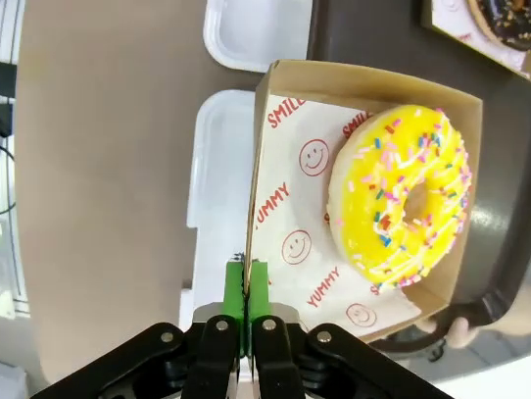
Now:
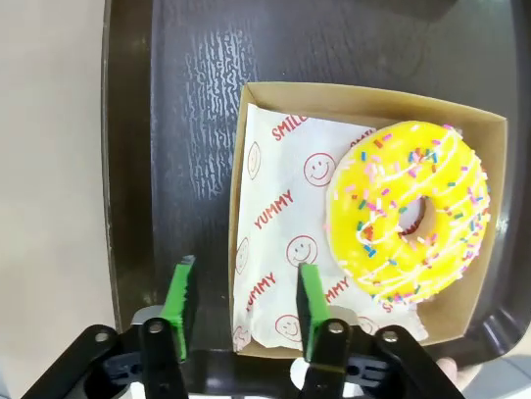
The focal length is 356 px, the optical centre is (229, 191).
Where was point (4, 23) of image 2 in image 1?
out of view
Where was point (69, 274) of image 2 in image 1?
[130, 245]
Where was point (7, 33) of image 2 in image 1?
[86, 8]
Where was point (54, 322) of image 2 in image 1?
[106, 289]
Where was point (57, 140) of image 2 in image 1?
[135, 121]
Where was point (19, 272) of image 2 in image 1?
[75, 242]
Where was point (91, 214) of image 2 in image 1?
[162, 192]
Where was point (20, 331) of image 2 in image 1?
[66, 299]
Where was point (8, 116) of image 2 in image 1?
[82, 91]
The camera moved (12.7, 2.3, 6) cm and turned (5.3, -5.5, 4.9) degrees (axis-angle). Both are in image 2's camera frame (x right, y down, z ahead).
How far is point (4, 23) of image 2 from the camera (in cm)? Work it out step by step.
Match in image 1: out of view, so can't triangulate
Estimated depth ~ 36.3 cm
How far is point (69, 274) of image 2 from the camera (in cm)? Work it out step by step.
Match in image 1: (130, 245)
Lens distortion: too large to triangulate
Estimated depth ~ 42.7 cm
